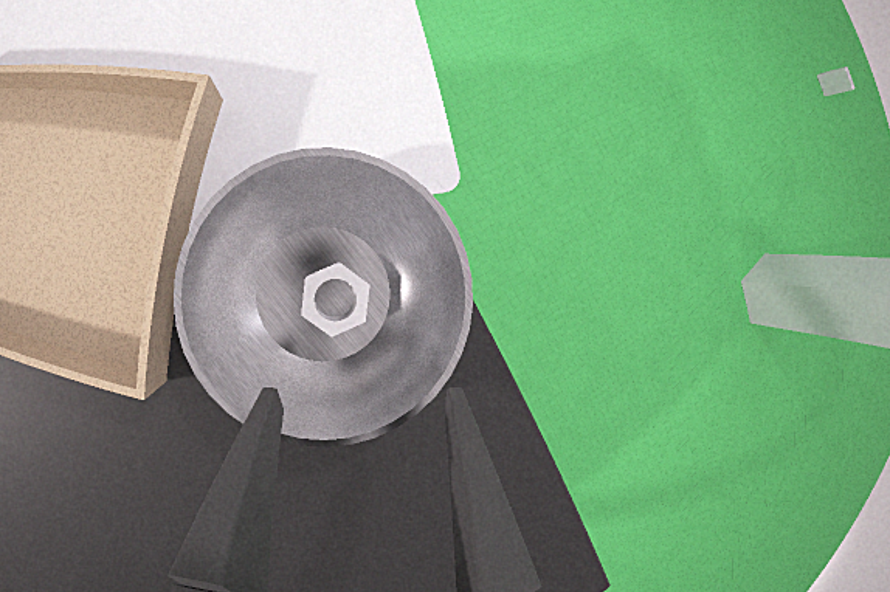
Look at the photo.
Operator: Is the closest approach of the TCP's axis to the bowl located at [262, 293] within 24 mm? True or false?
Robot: false
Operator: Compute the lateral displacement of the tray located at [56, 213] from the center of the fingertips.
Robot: left: 147 mm
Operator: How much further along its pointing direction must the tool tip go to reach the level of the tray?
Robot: ~61 mm
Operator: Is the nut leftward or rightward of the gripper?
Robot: left
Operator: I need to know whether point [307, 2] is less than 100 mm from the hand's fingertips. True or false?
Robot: false
